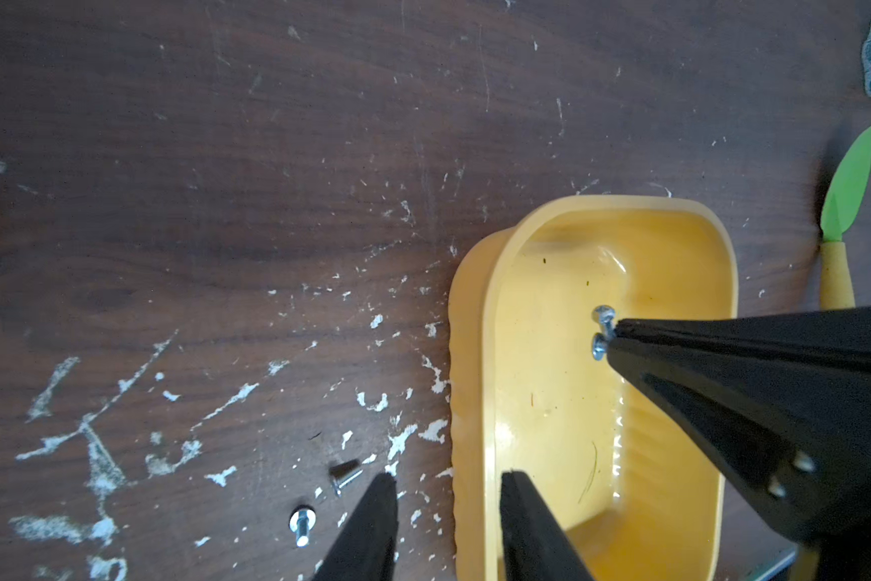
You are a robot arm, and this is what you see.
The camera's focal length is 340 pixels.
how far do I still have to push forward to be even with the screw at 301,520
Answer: 4.3 cm.
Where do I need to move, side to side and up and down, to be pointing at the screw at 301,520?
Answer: Left by 7.2 cm / down by 8.4 cm.
